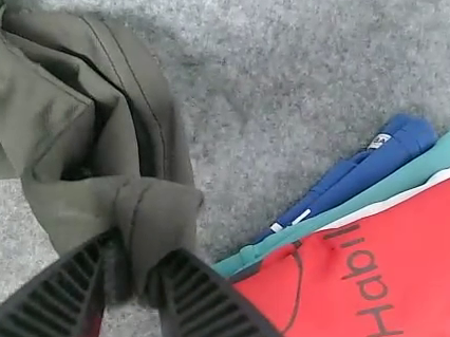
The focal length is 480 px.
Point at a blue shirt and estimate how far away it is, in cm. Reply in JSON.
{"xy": [370, 171], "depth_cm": 25.7}
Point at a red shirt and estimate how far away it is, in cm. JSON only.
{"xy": [412, 336], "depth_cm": 22.3}
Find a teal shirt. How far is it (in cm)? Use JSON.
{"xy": [444, 150], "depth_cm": 25.3}
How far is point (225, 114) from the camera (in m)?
0.27
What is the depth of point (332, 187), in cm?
26.5
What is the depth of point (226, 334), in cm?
9.3
